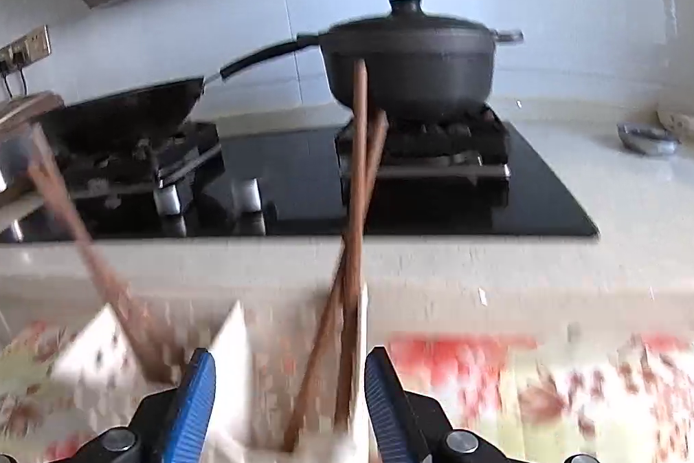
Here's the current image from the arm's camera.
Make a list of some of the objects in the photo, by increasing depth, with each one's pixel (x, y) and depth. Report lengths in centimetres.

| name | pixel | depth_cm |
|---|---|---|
| brown wooden chopstick | [352, 284] | 20.3 |
| brown wooden chopstick | [155, 348] | 25.8 |
| black frying pan | [154, 112] | 56.9 |

